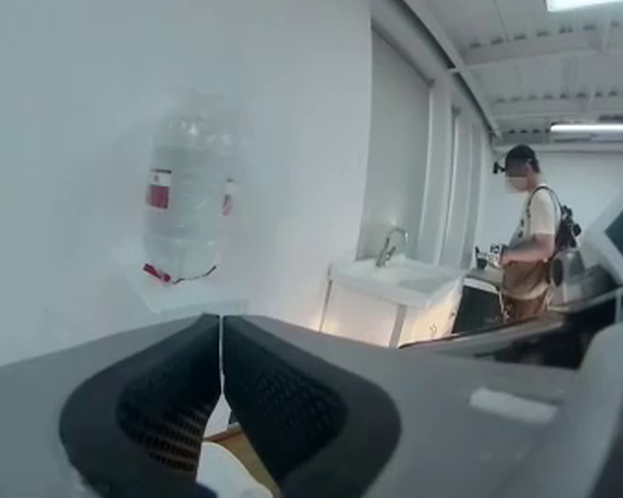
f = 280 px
nearest to cam (the point at [222, 308]|the point at [358, 120]) - the point at [222, 308]
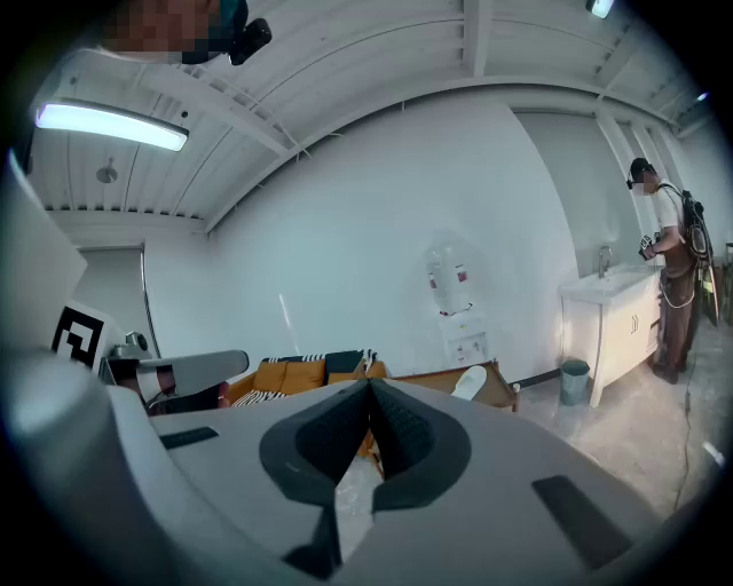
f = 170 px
nearest to cam (the point at [471, 280]|the point at [385, 267]) - the point at [471, 280]
